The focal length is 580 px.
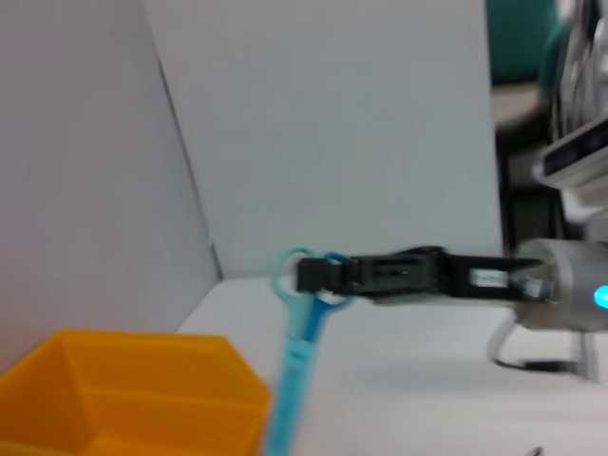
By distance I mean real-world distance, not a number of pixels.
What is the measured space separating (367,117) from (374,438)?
376 millimetres

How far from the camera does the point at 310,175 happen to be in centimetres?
75.6

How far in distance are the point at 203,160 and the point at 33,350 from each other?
1.160ft

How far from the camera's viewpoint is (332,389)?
1.853 ft

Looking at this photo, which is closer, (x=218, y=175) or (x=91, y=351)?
(x=91, y=351)

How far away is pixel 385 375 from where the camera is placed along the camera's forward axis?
56.6cm

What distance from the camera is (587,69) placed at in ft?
5.46

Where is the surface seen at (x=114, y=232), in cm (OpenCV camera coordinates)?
(-20.3, 0.2, 64.5)

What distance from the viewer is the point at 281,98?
720mm

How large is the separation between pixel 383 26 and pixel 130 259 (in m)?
0.39

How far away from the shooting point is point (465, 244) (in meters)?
0.74

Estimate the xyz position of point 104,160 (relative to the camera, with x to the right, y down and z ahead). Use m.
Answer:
(-0.211, -0.077, 0.638)

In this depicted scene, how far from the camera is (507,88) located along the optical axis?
1.48 m

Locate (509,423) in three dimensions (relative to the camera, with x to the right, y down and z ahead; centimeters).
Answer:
(17.3, 15.8, 47.7)

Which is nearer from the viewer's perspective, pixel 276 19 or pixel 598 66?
pixel 276 19

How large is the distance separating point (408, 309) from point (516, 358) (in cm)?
14.3

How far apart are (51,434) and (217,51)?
46.3 cm

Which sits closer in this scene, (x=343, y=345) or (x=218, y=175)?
(x=343, y=345)

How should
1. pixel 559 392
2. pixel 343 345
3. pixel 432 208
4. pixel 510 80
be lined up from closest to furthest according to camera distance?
pixel 559 392, pixel 343 345, pixel 432 208, pixel 510 80

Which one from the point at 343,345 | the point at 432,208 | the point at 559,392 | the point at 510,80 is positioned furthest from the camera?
the point at 510,80

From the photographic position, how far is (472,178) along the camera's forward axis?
700 mm

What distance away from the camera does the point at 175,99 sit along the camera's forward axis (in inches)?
29.89

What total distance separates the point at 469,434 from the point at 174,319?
404mm
